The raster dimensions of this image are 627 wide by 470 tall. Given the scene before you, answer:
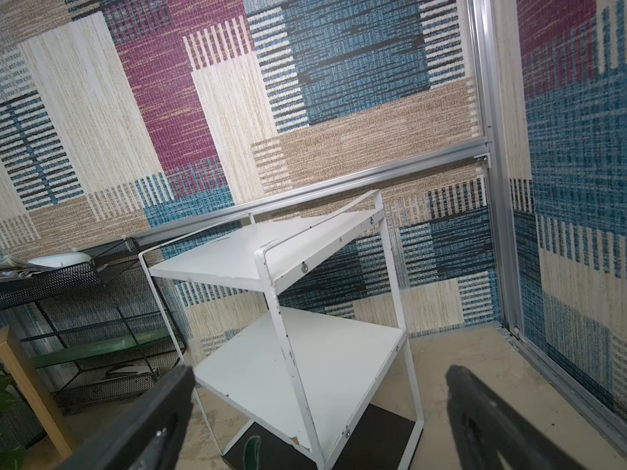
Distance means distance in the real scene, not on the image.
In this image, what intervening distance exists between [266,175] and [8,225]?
2.151 ft

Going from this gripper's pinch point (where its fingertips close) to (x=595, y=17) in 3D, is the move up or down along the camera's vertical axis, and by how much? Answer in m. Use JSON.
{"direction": "up", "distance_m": 0.288}

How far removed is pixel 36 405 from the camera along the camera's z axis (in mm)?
444

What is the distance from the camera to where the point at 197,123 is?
0.576m

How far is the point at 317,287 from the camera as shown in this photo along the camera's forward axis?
702 millimetres

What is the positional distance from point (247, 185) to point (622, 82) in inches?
23.53

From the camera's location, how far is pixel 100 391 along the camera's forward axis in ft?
2.100

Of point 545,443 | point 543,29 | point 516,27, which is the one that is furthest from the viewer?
point 516,27

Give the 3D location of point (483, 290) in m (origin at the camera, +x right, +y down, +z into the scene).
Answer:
(0.408, 0.124, 0.624)

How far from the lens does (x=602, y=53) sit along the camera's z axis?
30.1 cm

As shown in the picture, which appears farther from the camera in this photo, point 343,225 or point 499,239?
point 499,239

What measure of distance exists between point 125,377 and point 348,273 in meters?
0.574

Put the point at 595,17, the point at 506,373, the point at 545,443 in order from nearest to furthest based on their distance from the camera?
the point at 545,443 < the point at 595,17 < the point at 506,373

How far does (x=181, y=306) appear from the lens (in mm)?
704

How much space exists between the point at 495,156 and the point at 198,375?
0.671 m

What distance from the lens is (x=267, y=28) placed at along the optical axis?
520 millimetres

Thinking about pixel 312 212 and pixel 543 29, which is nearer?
pixel 543 29

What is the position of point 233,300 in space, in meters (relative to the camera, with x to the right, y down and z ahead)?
(-0.208, 0.160, 0.697)

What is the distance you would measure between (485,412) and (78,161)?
2.696ft

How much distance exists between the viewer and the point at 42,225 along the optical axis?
0.660 m

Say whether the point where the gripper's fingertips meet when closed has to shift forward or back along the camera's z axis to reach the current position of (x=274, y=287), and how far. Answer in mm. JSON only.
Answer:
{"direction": "forward", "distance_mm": 118}

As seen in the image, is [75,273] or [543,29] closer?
[543,29]

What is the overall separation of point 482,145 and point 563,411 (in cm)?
44.6

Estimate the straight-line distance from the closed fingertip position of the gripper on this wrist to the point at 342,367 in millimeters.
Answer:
290

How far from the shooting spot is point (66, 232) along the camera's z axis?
662 mm

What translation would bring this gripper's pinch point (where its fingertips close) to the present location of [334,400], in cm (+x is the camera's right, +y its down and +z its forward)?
(2.2, 13.1, 21.4)

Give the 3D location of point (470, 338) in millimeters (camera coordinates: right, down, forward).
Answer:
(348, 213, 577)
